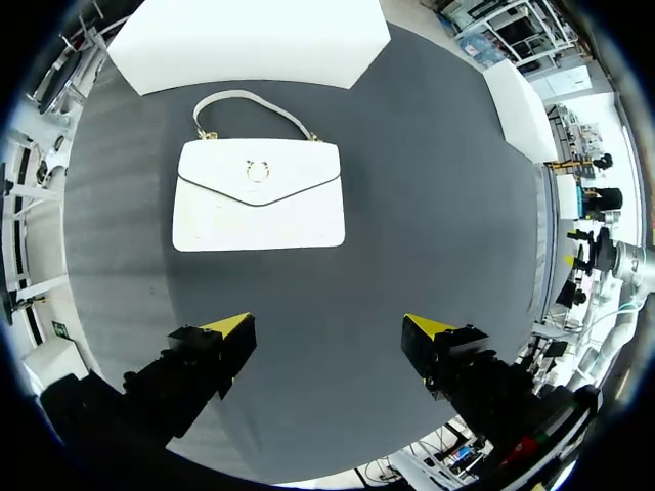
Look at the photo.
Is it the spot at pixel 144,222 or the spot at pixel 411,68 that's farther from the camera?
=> The spot at pixel 411,68
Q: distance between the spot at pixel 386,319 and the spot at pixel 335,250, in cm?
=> About 16.0cm
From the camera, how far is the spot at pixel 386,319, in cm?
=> About 35.8cm
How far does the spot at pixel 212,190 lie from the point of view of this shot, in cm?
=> About 20.8cm
